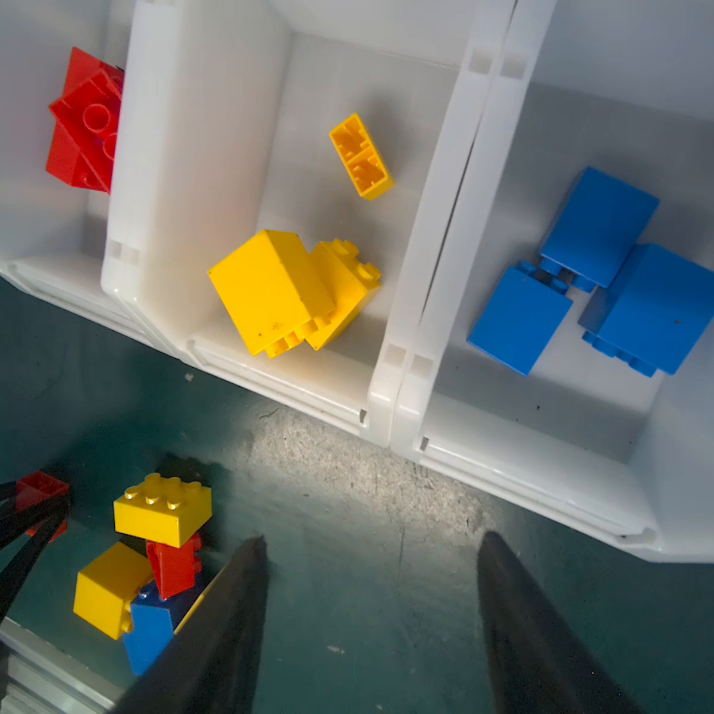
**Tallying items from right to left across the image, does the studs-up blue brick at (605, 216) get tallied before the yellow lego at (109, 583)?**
Yes.

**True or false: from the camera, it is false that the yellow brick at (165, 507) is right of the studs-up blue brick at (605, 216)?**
True.

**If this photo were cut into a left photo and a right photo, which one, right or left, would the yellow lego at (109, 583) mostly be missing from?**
Right.

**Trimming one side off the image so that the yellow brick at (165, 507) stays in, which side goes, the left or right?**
Right.

